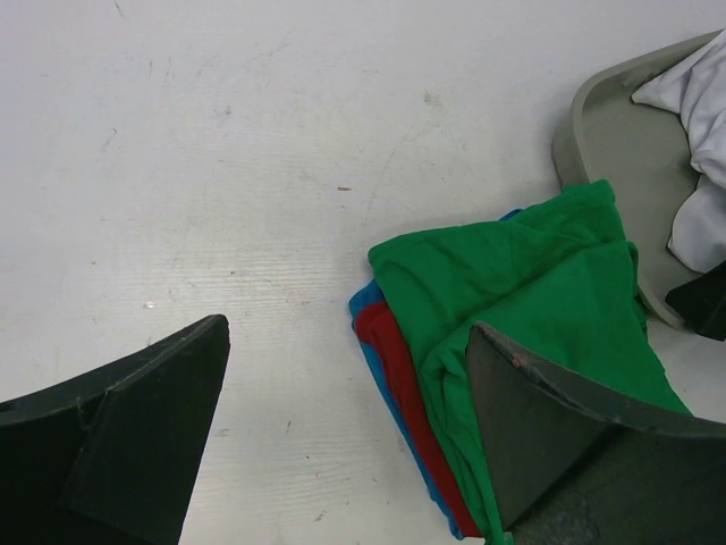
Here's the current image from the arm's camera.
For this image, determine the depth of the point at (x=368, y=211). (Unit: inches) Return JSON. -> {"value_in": 16.0}
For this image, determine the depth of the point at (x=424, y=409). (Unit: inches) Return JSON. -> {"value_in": 13.4}
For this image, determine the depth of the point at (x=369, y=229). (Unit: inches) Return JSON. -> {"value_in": 15.9}
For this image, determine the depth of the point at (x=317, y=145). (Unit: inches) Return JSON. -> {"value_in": 16.0}
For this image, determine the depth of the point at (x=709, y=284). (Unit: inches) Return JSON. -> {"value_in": 14.8}
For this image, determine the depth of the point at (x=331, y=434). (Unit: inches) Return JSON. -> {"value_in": 14.7}
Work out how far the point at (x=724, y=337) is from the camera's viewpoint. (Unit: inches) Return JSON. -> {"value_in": 14.4}
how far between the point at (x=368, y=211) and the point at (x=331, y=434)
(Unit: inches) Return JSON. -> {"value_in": 7.7}
